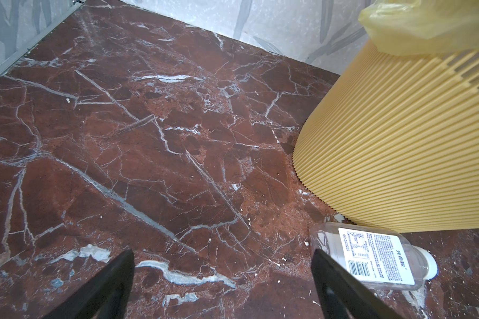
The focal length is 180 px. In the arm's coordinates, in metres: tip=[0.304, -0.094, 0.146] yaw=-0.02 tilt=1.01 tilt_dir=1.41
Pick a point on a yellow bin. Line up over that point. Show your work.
Yellow bin: pixel (385, 155)
Where the gripper would land: (193, 268)
Error right in the image ≈ 0.174 m
Error up in the image ≈ 0.091 m
Image right, in the arm's axes = (cos(yaw), sin(yaw)) = (cos(-0.02), sin(-0.02)) = (1.000, -0.020)
Image up, in the arm's axes = (-sin(yaw), cos(yaw)) = (0.020, 1.000)
Move = error right × image right + error up × image up = 0.174 × (1.000, -0.020) + 0.091 × (0.020, 1.000) = (0.176, 0.088) m
Goal = tip + move = (0.304, -0.094) + (0.176, 0.088) = (0.480, -0.006) m
Distance to move = √(0.176² + 0.088²) = 0.197 m
Lined up before moving (within 0.02 m)? 0.197 ≥ 0.02, so no
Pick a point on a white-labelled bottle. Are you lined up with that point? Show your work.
White-labelled bottle: pixel (368, 251)
Where the gripper would land: (193, 268)
Error right in the image ≈ 0.213 m
Error up in the image ≈ 0.016 m
Image right, in the arm's axes = (cos(yaw), sin(yaw)) = (cos(-0.02), sin(-0.02)) = (1.000, -0.020)
Image up, in the arm's axes = (-sin(yaw), cos(yaw)) = (0.020, 1.000)
Move = error right × image right + error up × image up = 0.213 × (1.000, -0.020) + 0.016 × (0.020, 1.000) = (0.213, 0.012) m
Goal = tip + move = (0.304, -0.094) + (0.213, 0.012) = (0.517, -0.082) m
Distance to move = √(0.213² + 0.012²) = 0.213 m
Lined up (within 0.02 m)? 0.213 ≥ 0.02, so no
